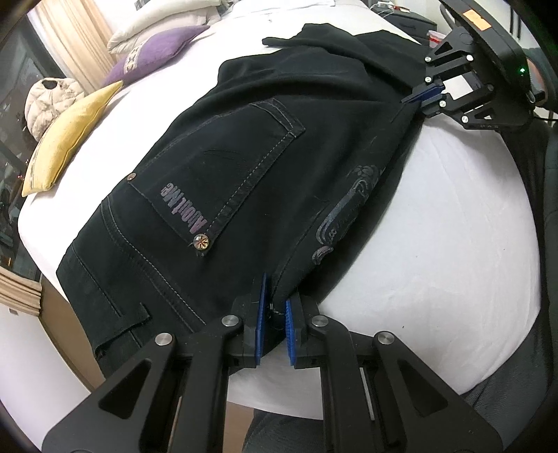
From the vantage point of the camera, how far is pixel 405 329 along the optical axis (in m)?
0.109

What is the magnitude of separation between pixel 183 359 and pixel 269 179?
0.464 feet

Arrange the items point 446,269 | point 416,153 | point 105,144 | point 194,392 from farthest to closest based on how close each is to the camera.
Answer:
1. point 105,144
2. point 416,153
3. point 446,269
4. point 194,392

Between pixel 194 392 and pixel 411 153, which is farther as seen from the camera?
pixel 411 153

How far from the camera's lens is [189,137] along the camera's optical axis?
198mm

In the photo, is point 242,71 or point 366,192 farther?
point 242,71

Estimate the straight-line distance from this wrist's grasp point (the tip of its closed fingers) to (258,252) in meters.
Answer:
0.030

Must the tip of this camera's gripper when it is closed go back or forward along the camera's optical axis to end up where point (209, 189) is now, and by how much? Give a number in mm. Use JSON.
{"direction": "forward", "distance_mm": 37}

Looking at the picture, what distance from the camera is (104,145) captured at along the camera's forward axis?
0.384 meters

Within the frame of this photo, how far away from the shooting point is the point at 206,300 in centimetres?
13.8

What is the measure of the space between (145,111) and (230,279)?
1.624 ft

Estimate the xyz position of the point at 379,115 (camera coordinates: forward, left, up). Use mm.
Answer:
(194, -116, 122)

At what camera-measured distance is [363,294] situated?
0.126m

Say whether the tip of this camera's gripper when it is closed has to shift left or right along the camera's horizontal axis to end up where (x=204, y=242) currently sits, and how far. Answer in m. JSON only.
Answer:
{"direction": "left", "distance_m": 0.052}

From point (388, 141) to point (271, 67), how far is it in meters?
0.199

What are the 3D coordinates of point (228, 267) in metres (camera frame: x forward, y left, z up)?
(0.149, 0.032, -0.029)

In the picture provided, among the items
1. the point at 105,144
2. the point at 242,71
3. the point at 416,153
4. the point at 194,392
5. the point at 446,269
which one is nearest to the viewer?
the point at 194,392

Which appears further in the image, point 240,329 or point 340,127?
point 340,127

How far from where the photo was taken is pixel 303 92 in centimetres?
21.9

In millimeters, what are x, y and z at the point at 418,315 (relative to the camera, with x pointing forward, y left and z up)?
(110, -95, -59)

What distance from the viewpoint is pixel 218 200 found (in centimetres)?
16.4

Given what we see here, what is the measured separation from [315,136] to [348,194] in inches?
2.72

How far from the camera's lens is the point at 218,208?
0.162 metres

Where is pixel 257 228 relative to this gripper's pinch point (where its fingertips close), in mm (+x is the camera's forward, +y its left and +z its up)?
(28, 12, 33)

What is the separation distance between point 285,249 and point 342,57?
12.96 inches

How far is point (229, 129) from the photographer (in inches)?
7.49

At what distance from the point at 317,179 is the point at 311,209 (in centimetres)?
2.8
